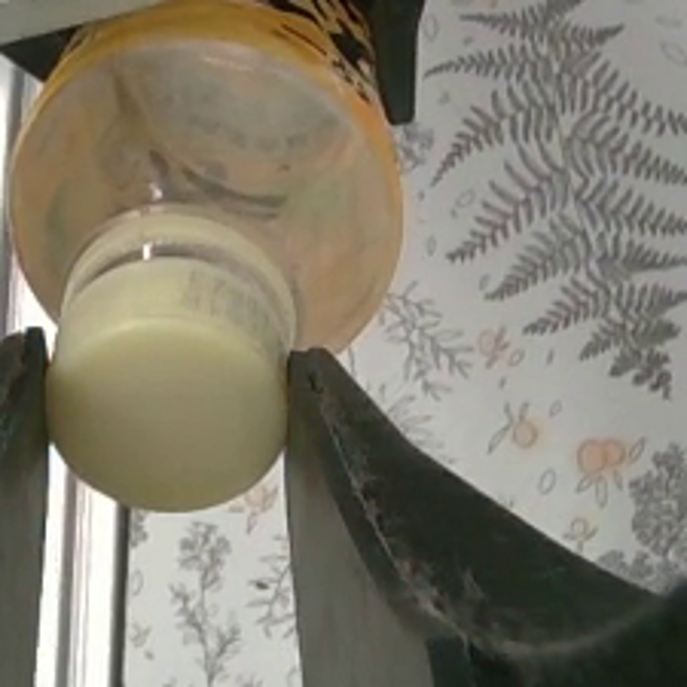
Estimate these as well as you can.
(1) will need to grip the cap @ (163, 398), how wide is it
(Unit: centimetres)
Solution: 2.6 centimeters.
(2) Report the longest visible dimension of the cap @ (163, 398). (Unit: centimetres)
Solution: 3.7 centimeters.
